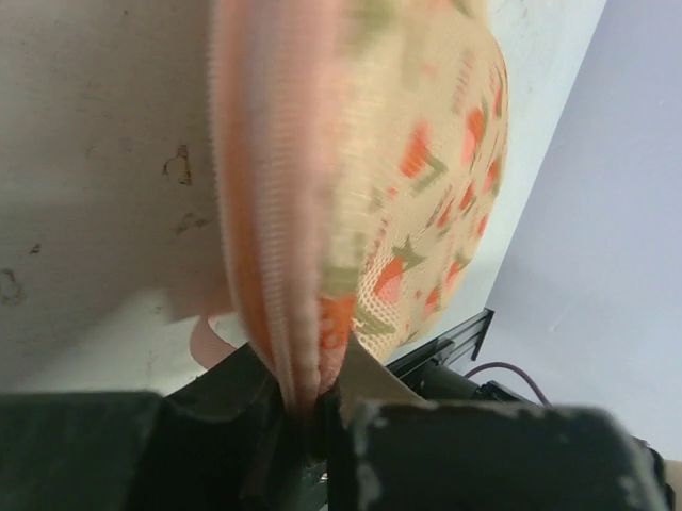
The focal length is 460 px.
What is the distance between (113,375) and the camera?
0.512 ft

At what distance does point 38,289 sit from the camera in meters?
0.12

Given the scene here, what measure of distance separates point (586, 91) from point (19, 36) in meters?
0.75

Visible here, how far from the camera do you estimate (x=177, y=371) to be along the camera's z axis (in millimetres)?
184

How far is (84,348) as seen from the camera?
143 mm

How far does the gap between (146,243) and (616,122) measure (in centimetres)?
71.2

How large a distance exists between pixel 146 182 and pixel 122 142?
0.01m

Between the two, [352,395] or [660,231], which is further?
[660,231]

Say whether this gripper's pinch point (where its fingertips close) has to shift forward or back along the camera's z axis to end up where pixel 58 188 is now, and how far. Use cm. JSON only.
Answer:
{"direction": "back", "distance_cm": 3.1}

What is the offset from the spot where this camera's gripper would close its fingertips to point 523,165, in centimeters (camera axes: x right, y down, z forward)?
(23.5, -13.0, 42.7)

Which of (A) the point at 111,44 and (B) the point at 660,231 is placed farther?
(B) the point at 660,231

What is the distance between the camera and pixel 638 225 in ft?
2.15

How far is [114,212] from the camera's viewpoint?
0.13 metres

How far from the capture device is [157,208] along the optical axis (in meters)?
0.15

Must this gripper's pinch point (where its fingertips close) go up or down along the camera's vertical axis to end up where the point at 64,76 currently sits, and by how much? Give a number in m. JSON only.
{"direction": "up", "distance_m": 0.062}

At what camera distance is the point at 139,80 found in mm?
125

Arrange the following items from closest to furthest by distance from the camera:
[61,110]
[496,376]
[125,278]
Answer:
[61,110], [125,278], [496,376]

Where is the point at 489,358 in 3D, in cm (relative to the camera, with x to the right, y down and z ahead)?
(24.5, 17.0, 76.4)

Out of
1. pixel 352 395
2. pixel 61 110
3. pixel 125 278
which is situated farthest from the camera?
pixel 125 278

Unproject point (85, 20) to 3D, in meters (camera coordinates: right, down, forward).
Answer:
(-0.062, -0.057, 0.109)

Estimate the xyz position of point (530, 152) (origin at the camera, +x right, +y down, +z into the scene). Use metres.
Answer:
(0.235, -0.127, 0.578)

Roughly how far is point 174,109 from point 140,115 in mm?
12

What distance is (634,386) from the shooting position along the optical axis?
0.66m

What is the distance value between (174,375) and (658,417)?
0.71 m

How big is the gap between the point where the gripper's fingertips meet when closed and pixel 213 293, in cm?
5.5

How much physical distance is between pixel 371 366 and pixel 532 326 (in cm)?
70.8

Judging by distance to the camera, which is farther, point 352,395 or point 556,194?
point 556,194
